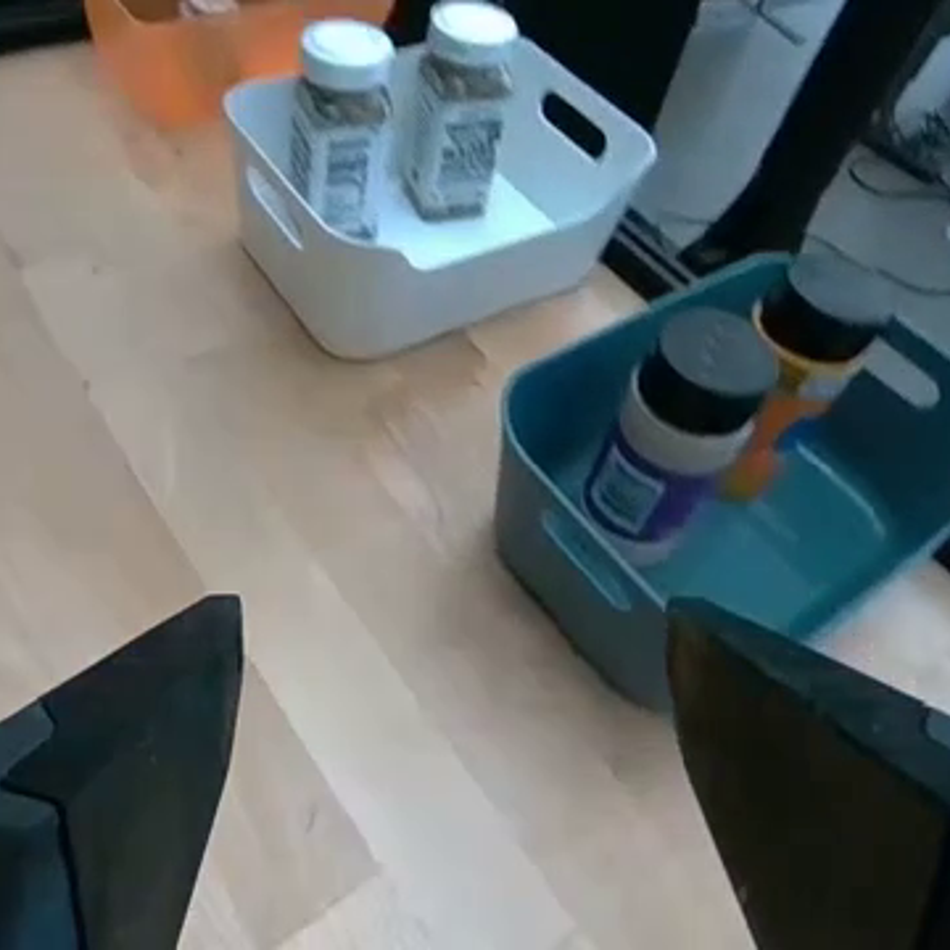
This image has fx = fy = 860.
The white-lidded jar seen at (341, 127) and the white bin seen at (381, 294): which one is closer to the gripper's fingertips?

the white bin

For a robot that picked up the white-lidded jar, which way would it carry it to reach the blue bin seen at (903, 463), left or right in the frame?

right

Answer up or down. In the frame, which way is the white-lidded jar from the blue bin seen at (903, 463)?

up

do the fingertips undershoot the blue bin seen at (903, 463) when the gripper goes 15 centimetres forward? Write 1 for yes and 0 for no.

1

